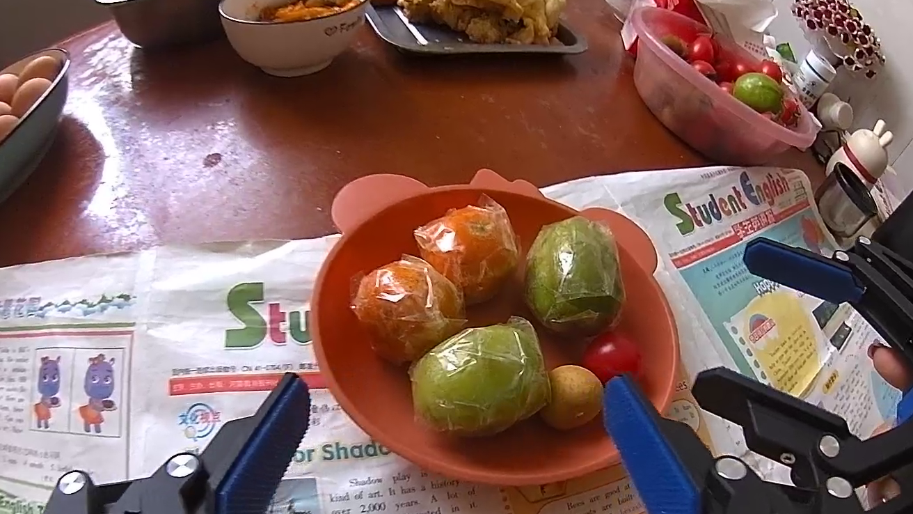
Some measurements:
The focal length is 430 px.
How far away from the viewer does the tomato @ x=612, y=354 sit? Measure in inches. Around 6.5 in.
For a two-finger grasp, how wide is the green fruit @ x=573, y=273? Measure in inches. 1.6 in, roughly.
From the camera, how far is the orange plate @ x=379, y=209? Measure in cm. It's about 18.5 cm away.
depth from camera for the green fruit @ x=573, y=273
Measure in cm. Estimated at 16.5 cm.
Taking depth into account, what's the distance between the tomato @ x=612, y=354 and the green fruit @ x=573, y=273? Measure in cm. 3.7 cm
